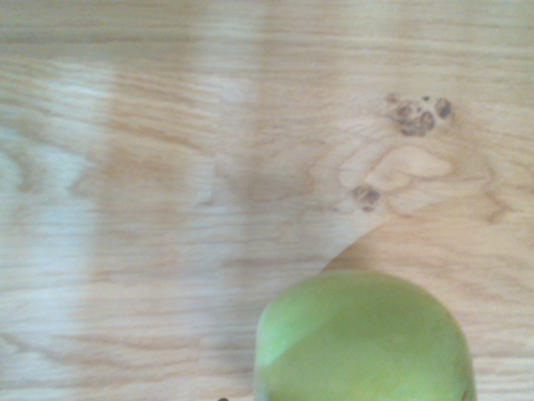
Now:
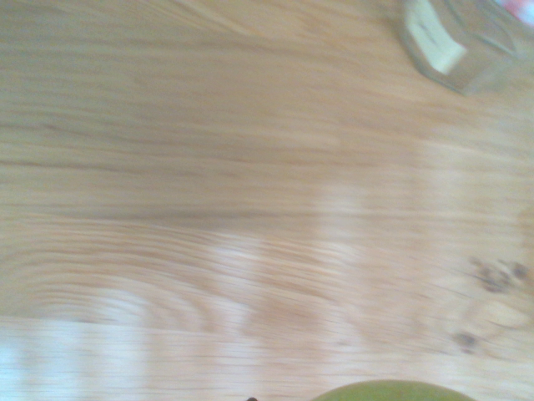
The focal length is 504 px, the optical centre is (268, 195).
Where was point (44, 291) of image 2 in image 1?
out of view
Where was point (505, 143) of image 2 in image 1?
out of view
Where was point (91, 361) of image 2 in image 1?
out of view
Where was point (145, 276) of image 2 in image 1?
out of view
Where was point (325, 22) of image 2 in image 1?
out of view
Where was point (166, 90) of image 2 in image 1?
out of view
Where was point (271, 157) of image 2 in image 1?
out of view
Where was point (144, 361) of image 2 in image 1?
out of view
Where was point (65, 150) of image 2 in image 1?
out of view
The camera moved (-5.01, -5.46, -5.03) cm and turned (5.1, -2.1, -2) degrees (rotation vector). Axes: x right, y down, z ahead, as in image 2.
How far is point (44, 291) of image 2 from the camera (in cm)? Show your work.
In image 1: out of view, so can't triangulate
Depth by eye ≈ 25.5 cm
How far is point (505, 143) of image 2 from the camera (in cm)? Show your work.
In image 1: out of view, so can't triangulate
Depth by eye ≈ 30.9 cm
